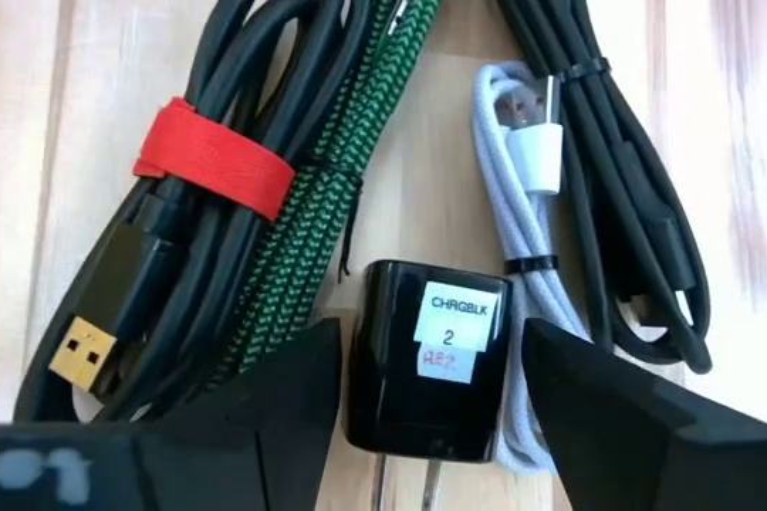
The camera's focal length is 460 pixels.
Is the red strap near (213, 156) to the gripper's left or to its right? Left, no doubt.
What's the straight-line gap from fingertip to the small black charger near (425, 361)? 0.8 inches away.
